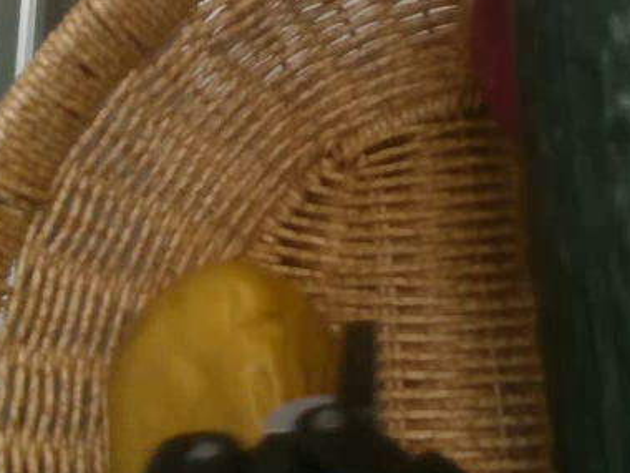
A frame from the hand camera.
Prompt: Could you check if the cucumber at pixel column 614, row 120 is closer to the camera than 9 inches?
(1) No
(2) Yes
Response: (2)

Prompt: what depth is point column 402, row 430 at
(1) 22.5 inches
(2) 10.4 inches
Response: (2)

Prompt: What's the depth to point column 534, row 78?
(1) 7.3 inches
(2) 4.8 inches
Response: (1)

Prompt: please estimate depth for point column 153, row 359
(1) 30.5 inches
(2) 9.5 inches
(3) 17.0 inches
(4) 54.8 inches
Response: (2)

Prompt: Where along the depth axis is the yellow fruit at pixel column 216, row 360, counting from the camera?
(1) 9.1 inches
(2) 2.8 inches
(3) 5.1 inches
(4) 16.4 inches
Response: (1)

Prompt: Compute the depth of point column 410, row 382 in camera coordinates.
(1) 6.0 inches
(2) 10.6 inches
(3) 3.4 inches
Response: (2)

